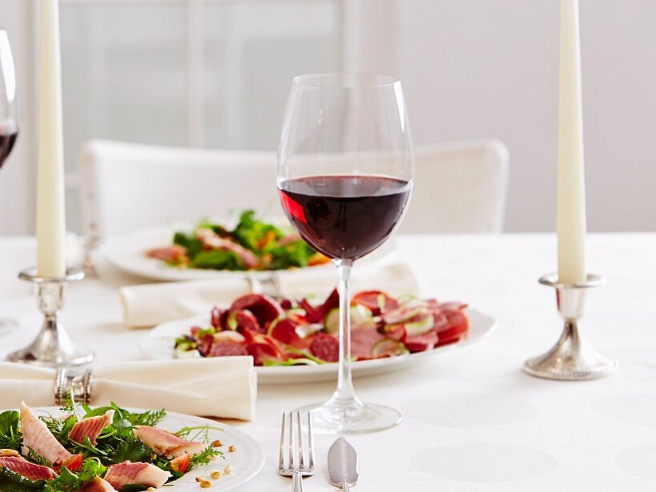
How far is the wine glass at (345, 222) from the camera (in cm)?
152.2
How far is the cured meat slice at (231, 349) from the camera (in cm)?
165.3
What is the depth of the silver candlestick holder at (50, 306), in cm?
171.3
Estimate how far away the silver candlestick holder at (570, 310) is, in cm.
166.9
